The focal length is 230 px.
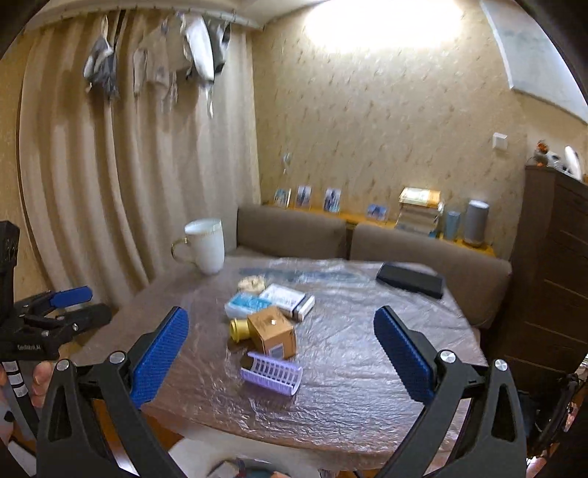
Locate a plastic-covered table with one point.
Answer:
[368, 353]

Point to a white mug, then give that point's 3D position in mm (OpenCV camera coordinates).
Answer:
(206, 245), at (-178, -5, 501)

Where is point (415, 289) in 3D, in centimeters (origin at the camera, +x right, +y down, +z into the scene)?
(28.2, 9.0, 42.2)

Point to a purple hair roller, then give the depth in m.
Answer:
(272, 372), 0.256 m

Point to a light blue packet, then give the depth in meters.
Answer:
(248, 305), 0.392 meters

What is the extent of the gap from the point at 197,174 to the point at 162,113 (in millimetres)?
525

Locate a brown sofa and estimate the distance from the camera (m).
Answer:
[423,246], 0.995 m

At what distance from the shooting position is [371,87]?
110.3 cm

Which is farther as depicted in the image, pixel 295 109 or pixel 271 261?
pixel 295 109

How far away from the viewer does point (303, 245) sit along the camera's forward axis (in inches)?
58.54

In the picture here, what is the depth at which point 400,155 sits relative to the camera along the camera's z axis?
1.186 m

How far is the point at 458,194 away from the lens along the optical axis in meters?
1.014

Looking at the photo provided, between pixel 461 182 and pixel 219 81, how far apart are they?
1778 mm

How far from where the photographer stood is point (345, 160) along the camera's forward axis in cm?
144.8

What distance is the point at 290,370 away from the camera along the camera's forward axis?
0.256 meters

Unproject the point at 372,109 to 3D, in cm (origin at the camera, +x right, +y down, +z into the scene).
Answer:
(56.5, -89.1, 117.3)

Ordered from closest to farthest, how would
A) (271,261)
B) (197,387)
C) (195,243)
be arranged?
(197,387)
(195,243)
(271,261)

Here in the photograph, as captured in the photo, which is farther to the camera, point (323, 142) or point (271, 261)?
point (323, 142)

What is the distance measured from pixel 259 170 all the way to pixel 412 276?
71.32 inches

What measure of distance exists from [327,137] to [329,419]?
5.319 feet

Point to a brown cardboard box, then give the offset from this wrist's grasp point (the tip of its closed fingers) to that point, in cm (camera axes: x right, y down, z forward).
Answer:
(273, 332), offset (-1.5, 7.5, 15.8)

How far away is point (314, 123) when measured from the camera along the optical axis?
1.479m

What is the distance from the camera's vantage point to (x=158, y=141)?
119.0cm
